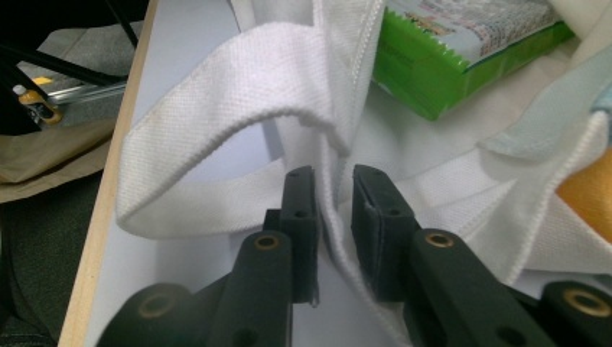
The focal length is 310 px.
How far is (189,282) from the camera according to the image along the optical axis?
0.110 m

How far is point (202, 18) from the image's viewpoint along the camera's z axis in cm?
22.5

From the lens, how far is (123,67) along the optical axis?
1.261m

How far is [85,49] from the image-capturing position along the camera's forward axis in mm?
1363

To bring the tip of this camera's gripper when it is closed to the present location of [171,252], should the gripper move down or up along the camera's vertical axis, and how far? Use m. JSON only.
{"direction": "down", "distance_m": 0.025}

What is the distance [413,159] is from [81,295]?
0.505ft

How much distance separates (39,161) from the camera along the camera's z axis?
0.277 m

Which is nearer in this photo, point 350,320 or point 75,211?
point 350,320

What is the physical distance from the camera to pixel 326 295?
4.47 inches

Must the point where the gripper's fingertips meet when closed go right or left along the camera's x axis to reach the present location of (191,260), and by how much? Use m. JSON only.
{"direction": "left", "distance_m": 0.052}

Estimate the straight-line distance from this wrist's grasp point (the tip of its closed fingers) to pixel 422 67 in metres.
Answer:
0.059

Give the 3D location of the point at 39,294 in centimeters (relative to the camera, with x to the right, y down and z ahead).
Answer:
(-19.2, 8.7, 22.5)

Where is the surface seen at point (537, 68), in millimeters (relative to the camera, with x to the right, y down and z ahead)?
(113, -51, 152)

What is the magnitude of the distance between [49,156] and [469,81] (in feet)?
1.104

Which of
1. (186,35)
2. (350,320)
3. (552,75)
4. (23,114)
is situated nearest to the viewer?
(350,320)

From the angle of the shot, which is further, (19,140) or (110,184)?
(19,140)

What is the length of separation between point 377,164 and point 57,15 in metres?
1.499

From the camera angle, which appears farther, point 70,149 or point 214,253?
point 70,149

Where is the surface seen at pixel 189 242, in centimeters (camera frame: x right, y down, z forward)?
(-4.4, 2.6, 12.0)

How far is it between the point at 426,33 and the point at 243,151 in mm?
93

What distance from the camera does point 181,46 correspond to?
209 millimetres

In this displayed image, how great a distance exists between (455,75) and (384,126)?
47 mm

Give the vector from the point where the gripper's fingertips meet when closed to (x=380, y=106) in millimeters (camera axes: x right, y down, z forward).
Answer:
(29, -40, 45)

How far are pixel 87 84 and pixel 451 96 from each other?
4.754ft

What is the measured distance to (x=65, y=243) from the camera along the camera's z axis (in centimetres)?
24.3

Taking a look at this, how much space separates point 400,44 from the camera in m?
0.116

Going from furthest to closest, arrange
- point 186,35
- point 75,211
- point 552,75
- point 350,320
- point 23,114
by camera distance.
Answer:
point 23,114 → point 75,211 → point 186,35 → point 552,75 → point 350,320
